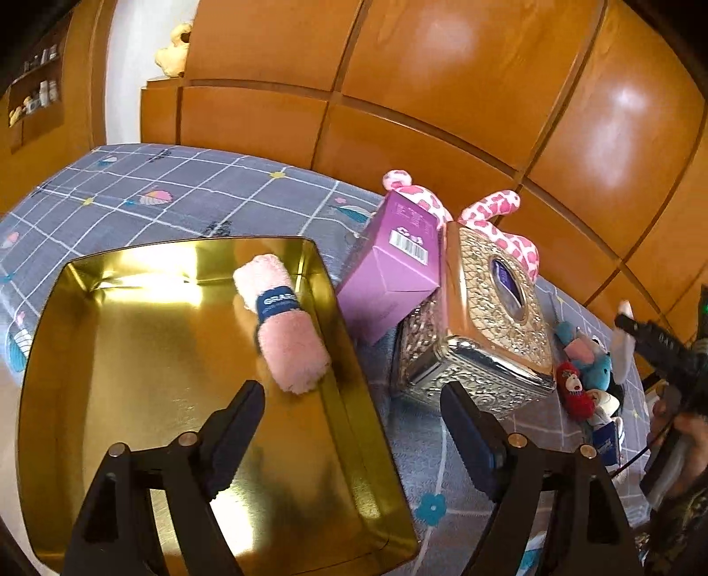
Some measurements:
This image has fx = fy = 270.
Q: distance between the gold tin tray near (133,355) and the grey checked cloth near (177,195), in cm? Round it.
About 28 cm

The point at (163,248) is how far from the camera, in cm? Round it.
About 20 cm

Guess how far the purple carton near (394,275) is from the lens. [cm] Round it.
About 20 cm

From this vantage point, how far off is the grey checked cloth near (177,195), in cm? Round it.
About 33 cm

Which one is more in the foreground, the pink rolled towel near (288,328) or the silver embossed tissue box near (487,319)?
The silver embossed tissue box

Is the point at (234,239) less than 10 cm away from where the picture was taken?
No

